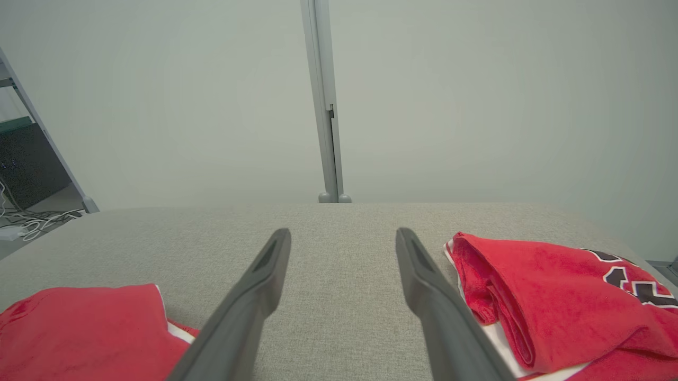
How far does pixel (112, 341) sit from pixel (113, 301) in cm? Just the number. 4.2
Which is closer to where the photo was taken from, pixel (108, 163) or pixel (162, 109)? pixel (162, 109)
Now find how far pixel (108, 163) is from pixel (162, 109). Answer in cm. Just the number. 34.7
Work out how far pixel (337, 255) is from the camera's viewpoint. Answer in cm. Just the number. 35.3
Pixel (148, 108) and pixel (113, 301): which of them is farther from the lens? pixel (148, 108)
